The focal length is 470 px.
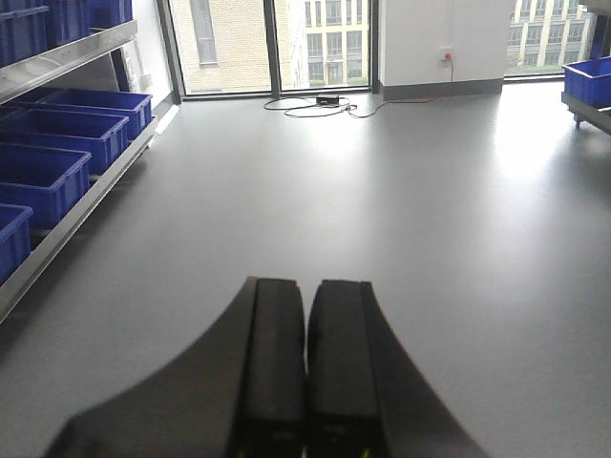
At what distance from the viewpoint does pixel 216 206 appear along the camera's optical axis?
217.5 centimetres

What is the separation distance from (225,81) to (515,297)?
3.08 meters

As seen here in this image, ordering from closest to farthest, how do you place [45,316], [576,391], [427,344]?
[576,391] < [427,344] < [45,316]

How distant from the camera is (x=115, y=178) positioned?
212.8cm

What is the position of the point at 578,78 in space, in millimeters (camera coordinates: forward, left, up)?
(2528, -1503, 687)

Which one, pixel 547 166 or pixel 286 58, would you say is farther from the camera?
pixel 286 58

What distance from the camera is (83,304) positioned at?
158.5cm

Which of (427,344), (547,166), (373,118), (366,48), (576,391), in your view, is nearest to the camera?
(576,391)

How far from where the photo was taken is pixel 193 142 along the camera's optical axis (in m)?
3.04

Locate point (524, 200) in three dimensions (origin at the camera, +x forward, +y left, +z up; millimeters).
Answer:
(2020, -974, 28)

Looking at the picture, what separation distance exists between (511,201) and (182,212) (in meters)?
1.44

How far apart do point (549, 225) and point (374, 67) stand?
2.25 metres

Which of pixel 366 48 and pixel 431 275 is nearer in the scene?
pixel 431 275

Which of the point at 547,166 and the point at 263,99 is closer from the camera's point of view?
the point at 547,166

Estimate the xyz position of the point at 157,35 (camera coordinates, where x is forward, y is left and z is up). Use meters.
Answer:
(3.607, 1.060, 1.311)

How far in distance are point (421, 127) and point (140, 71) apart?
188.9 centimetres

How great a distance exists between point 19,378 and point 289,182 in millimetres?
1420

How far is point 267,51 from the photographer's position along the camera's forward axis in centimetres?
378.4

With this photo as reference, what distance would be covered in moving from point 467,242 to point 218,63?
2815 millimetres

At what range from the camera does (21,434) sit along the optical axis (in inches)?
44.83

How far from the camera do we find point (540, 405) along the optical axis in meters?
1.13

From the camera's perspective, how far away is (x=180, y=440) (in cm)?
7.0

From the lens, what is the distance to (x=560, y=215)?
1.90 metres
